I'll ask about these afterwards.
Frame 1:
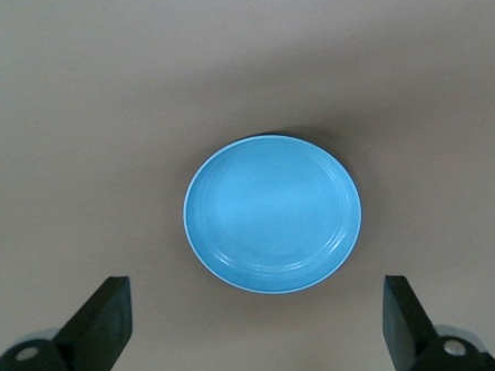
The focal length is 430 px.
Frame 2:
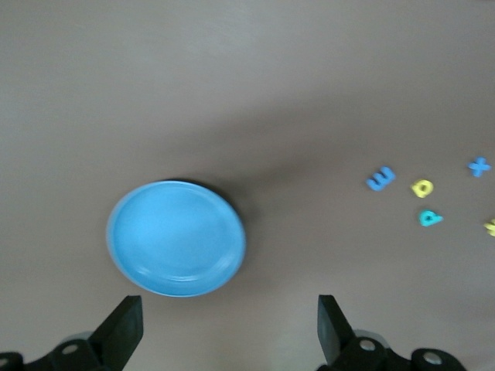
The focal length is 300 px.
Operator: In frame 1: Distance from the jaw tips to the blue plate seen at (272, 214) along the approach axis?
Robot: about 330 mm
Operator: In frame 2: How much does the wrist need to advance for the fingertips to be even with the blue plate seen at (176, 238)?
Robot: about 295 mm
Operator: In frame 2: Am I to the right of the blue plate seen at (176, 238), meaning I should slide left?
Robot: yes
